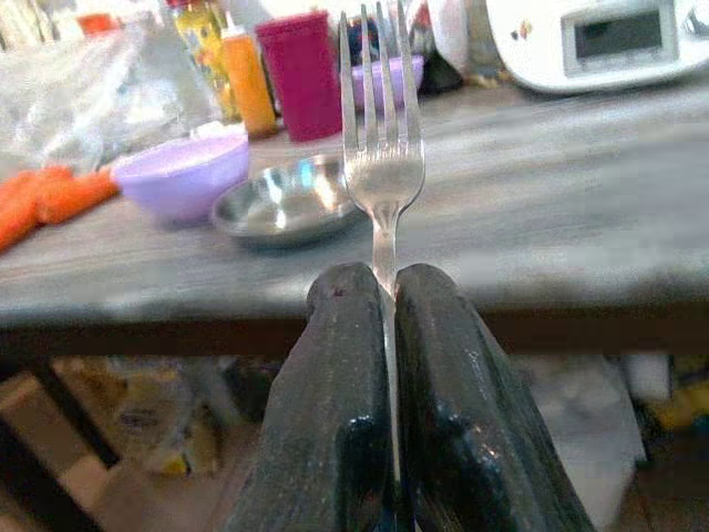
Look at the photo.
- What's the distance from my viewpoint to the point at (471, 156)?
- Depth: 46.4cm.
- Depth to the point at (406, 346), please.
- Somewhere near 7.5cm.
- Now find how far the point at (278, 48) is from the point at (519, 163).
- I'd say 36.4cm.
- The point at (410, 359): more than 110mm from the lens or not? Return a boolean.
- false
